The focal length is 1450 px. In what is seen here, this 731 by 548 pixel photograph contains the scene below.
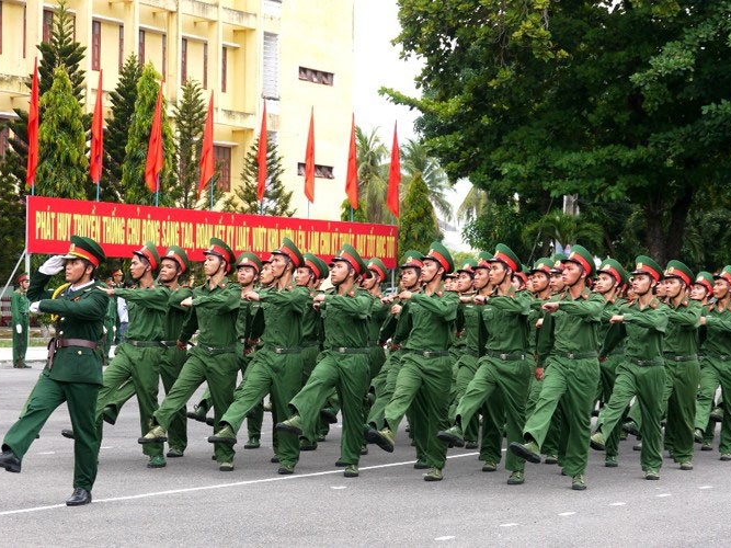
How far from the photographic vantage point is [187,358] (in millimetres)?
13749

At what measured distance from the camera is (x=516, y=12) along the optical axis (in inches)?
1016

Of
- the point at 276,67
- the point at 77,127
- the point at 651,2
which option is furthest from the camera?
the point at 276,67

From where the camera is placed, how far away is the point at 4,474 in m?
12.5

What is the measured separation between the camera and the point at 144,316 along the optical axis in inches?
541

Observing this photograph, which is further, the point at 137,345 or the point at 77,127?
the point at 77,127

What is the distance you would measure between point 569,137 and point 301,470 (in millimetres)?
16249

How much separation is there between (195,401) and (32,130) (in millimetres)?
15141

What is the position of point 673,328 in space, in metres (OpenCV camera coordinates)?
(3.05, 0.54, 14.34)

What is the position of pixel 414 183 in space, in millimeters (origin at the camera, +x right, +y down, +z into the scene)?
(1882, -3451, 55344)

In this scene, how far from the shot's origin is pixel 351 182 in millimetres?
39437

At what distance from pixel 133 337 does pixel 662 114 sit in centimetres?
1606

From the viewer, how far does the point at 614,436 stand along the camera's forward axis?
1438 centimetres

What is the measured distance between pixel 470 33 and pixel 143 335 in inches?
575

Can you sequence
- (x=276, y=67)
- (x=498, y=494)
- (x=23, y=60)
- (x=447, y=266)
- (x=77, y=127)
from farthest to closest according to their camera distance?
(x=276, y=67) → (x=23, y=60) → (x=77, y=127) → (x=447, y=266) → (x=498, y=494)

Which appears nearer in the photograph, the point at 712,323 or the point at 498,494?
the point at 498,494

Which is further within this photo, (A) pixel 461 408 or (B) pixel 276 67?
(B) pixel 276 67

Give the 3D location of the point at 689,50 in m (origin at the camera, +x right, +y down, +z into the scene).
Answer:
(5.56, -3.82, 24.86)

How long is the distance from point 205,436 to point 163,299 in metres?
3.30

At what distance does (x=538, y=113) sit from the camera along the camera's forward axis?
93.8ft

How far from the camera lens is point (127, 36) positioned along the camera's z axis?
5028 cm

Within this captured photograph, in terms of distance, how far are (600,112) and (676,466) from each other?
1400 cm

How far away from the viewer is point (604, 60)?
2717 cm
